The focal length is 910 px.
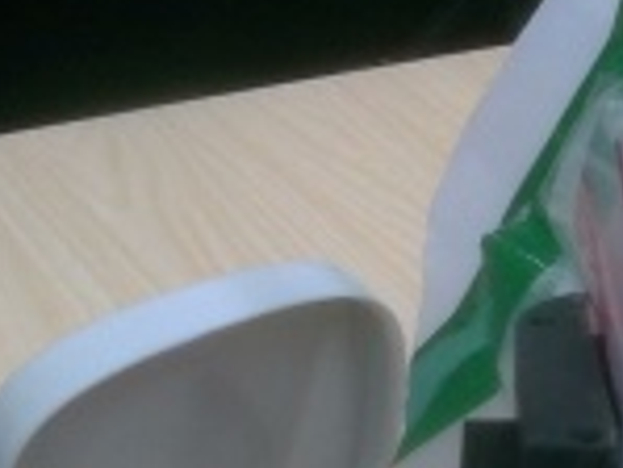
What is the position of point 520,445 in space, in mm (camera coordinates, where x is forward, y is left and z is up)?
(78, -18, -19)

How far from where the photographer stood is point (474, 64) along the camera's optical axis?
61.7 centimetres

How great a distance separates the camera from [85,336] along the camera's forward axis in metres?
0.138

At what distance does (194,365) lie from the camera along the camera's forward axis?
0.470ft

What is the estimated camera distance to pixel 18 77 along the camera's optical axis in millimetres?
829

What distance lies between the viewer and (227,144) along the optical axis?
512mm

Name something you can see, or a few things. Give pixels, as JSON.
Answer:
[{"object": "bag", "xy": [608, 223]}]

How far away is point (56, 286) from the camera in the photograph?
414 mm

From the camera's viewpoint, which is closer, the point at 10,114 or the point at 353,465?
the point at 353,465

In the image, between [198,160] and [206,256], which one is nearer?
[206,256]

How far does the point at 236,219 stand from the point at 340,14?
583mm

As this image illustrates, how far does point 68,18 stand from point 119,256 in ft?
1.470

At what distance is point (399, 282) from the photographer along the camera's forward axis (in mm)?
431

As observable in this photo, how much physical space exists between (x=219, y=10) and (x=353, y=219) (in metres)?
0.491

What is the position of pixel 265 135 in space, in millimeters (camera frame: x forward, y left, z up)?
(523, 22, 53)

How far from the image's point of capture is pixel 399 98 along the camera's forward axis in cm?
56.9

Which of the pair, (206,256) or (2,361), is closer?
(2,361)

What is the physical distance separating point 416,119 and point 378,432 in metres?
0.385
